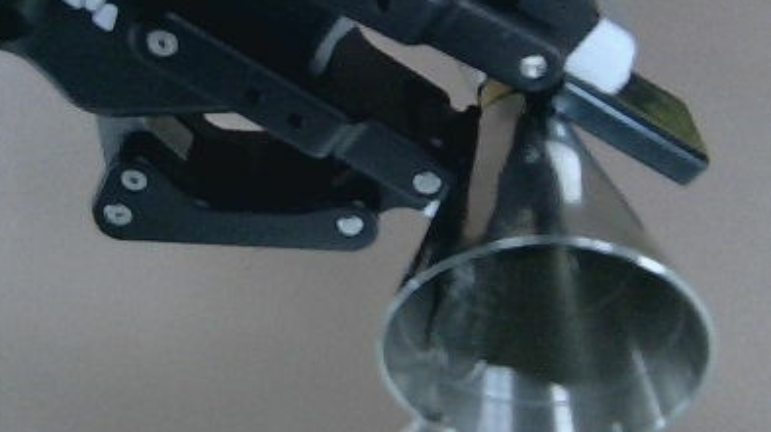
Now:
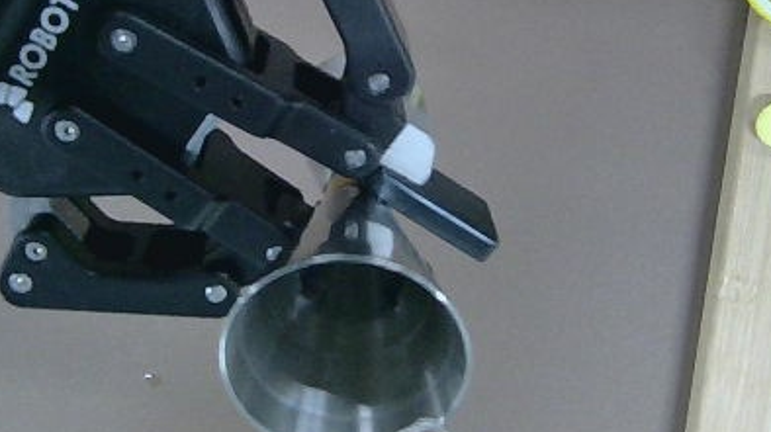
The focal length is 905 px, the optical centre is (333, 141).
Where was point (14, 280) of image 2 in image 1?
[111, 211]
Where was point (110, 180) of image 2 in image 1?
[218, 99]
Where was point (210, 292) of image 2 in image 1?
[342, 223]
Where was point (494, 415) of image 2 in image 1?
hidden
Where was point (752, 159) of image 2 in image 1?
out of view
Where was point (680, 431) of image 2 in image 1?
out of view
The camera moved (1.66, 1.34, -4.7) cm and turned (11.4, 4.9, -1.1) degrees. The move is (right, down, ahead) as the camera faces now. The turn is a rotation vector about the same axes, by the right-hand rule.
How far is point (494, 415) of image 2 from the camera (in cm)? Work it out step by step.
Same point in image 1: hidden, so can't triangulate
Depth by eye ≈ 47.4 cm
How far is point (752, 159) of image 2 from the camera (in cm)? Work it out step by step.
Same point in image 1: out of view, so can't triangulate
Depth by eye ≈ 43.3 cm
